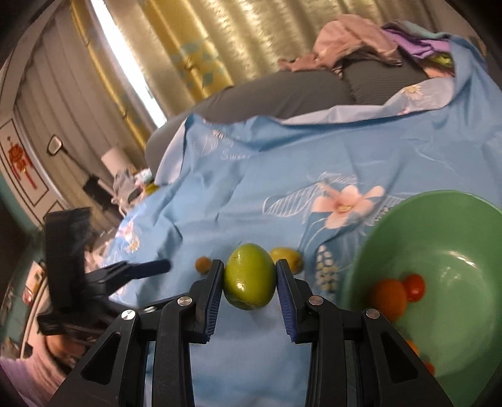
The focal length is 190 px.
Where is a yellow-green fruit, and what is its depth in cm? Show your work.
Position in the image: (293, 257)
Opposite edges: (272, 249), (302, 266)
Apparent span = √((302 − 272)² + (266 − 249)²) = 34 px
Actual span ≈ 4.0 cm
Depth = focal length × actual span / apparent span = 190 × 4.0 / 34 = 22.4 cm
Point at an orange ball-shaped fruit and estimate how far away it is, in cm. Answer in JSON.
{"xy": [387, 296], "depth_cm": 12.2}
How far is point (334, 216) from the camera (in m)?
0.22
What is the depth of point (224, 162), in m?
0.55
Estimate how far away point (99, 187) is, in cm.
108.5
